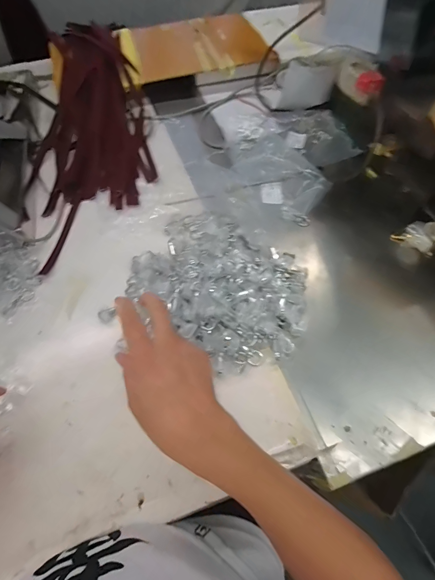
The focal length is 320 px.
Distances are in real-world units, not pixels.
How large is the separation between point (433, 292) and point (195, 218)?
18.56 inches

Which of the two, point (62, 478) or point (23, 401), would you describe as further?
point (23, 401)

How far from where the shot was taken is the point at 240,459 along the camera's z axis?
29.3cm

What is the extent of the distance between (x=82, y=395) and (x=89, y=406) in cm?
2.2

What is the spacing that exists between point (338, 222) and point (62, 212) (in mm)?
616

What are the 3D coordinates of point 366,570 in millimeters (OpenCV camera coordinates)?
(134, 253, 286)

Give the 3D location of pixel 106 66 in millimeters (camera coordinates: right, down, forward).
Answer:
(-274, -550, 781)

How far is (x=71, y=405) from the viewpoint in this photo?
45.9 cm

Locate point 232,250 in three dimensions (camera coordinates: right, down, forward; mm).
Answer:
(26, -67, 540)

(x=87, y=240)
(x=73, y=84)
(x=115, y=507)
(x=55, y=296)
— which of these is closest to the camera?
(x=115, y=507)

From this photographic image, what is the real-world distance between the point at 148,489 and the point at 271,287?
0.332 meters

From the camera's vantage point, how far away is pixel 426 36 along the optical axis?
620mm

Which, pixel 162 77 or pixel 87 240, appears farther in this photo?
pixel 162 77

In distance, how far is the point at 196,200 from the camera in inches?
25.21

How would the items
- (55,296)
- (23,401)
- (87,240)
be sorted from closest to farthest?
(23,401) < (55,296) < (87,240)

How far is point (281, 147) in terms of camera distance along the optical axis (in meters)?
0.719

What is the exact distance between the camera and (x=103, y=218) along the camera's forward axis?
626mm

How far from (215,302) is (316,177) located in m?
0.389

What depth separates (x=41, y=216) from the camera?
25.22 inches

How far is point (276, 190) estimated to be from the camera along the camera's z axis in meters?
0.663

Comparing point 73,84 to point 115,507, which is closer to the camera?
point 115,507

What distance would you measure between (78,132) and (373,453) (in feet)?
2.744

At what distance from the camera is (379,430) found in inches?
16.65
